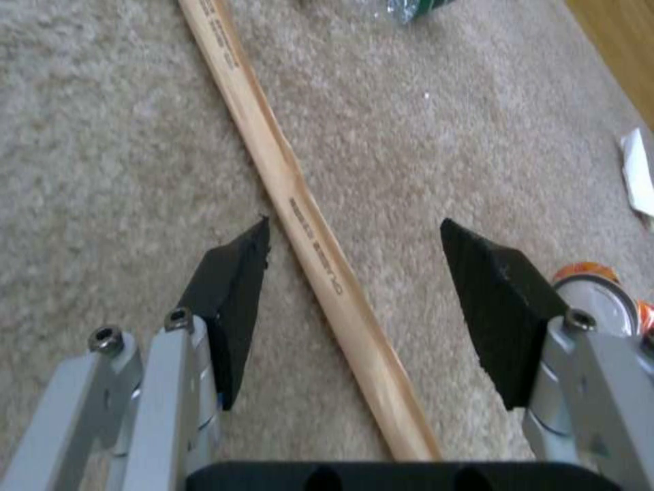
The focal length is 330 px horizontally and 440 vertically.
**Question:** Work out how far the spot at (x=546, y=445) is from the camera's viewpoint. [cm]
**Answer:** 8.3 centimetres.

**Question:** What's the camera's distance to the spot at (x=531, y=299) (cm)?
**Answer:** 8.7 centimetres.

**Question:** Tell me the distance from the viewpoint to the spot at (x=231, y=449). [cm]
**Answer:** 11.6 centimetres.

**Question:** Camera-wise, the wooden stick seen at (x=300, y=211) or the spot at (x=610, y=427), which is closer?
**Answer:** The spot at (x=610, y=427).

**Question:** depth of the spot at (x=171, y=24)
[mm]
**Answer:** 156 millimetres.

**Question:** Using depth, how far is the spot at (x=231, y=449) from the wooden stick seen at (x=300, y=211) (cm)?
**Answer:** 7.6 centimetres.

